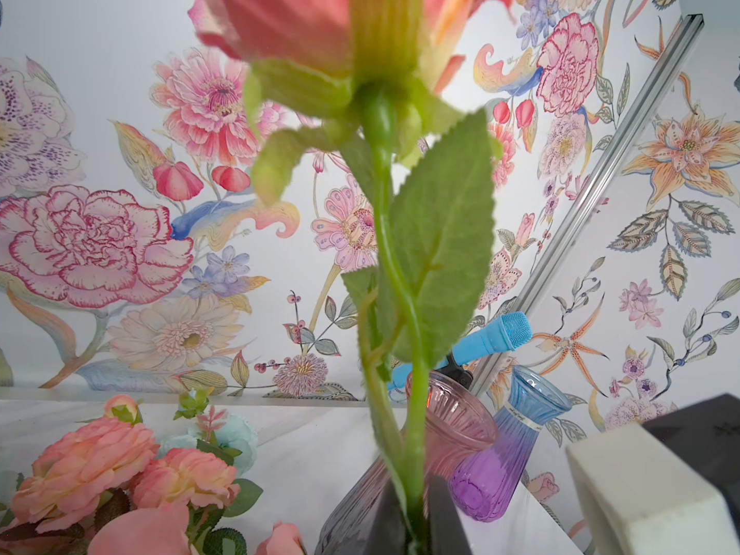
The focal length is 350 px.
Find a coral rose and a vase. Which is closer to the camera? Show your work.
Coral rose: pixel (101, 454), depth ≈ 22.7 cm
Vase: pixel (487, 475), depth ≈ 54.3 cm
Comparison: 22.7 < 54.3
Answer: coral rose
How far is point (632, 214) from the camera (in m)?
0.75
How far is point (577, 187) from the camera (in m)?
0.79
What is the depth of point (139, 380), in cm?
44.7
